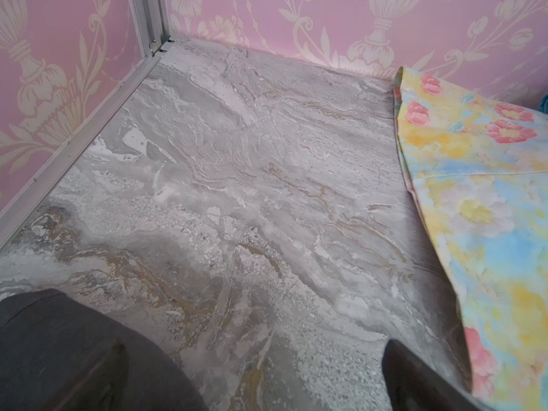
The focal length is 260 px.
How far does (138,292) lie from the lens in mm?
172

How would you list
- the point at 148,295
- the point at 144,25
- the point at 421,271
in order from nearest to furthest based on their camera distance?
1. the point at 148,295
2. the point at 421,271
3. the point at 144,25

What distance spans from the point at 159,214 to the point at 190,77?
7.37 inches

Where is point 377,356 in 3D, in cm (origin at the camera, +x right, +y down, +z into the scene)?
(6.7, 9.2, 17.6)

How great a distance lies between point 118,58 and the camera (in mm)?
348

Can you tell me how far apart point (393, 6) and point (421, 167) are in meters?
0.211

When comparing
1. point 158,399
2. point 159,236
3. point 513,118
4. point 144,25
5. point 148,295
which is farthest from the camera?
point 144,25

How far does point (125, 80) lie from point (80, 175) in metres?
0.219

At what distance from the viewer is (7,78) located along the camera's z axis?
21.4 centimetres

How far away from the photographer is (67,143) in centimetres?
29.2

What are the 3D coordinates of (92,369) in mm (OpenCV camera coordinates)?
(-53, 45, 73)

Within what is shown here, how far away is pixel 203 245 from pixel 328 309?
0.100 m

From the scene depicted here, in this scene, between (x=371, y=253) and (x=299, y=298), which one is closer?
(x=299, y=298)

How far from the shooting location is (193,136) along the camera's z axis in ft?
0.850

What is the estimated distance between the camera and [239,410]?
0.484 feet

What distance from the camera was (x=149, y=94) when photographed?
285mm

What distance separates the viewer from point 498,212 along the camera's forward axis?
0.225 meters

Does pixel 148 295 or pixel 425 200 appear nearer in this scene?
pixel 148 295

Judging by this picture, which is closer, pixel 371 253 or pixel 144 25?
pixel 371 253

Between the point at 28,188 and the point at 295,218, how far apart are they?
0.275 meters

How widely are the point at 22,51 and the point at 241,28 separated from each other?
26.9 cm

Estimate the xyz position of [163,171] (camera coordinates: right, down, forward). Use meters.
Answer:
(-0.100, -0.029, 0.230)

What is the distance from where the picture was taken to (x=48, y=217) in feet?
0.618
